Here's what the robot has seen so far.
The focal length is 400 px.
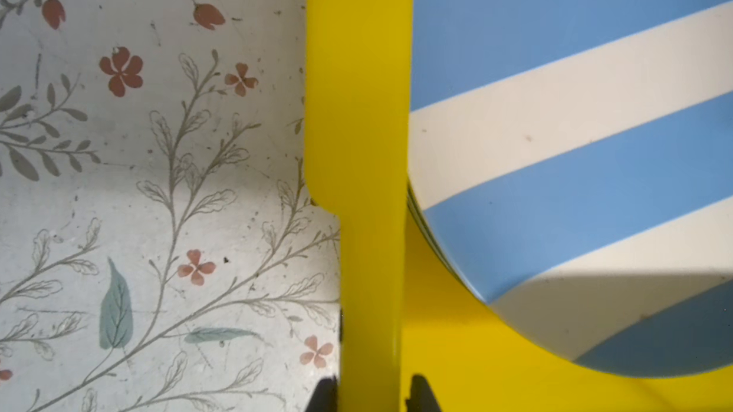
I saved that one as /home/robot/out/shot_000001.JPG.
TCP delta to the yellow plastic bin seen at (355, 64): 0.2 centimetres to the left, 7.1 centimetres up and 1.4 centimetres forward
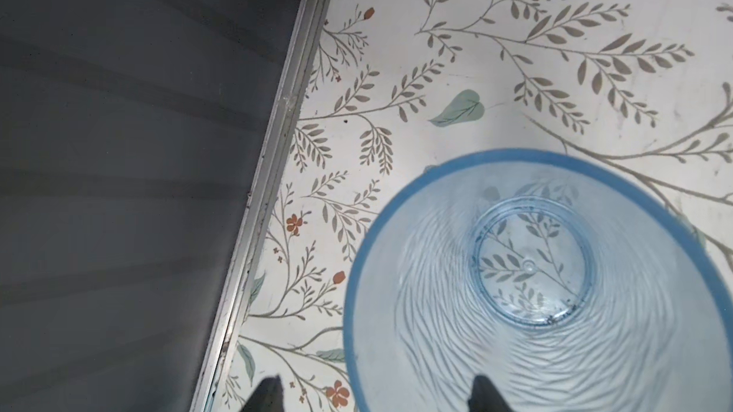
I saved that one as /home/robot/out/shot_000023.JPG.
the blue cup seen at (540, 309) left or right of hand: right
